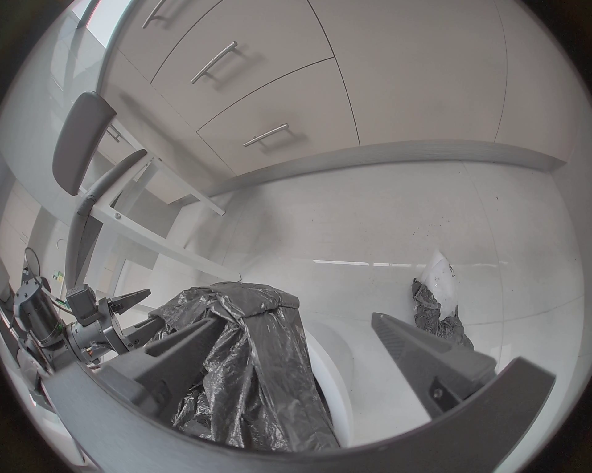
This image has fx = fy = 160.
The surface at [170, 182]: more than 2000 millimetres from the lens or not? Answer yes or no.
no

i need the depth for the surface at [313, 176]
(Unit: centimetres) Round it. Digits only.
56

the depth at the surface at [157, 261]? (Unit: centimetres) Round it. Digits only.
87

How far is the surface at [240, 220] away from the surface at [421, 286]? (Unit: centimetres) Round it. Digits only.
62

